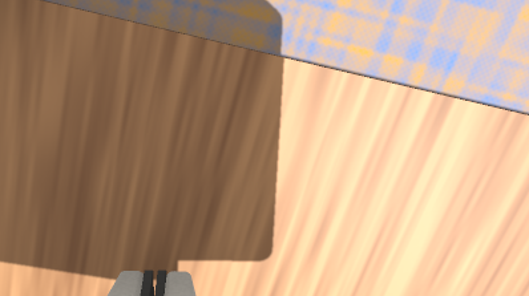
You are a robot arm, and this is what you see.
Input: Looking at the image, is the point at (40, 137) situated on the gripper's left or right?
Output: Left.
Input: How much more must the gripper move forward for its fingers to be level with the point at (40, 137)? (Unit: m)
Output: 0.007 metres.
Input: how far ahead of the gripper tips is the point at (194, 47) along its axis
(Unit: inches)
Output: 0.3 inches in the pointing direction.
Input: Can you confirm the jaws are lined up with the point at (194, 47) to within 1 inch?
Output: nope
